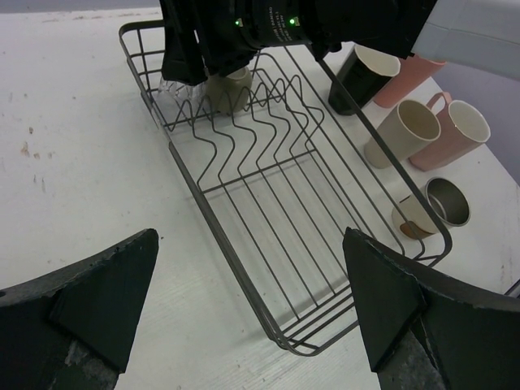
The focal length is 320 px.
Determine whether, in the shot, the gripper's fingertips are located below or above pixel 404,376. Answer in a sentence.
The gripper's fingertips appear above pixel 404,376 in the shot.
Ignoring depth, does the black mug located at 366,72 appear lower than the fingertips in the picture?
No.
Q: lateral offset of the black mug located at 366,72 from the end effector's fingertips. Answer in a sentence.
That's 0.167 metres right.
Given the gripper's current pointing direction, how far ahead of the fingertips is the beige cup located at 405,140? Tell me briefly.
About 0.295 metres, forward only.
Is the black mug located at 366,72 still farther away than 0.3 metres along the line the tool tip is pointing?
Yes.
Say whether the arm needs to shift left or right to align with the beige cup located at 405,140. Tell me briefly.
Right, that's it.
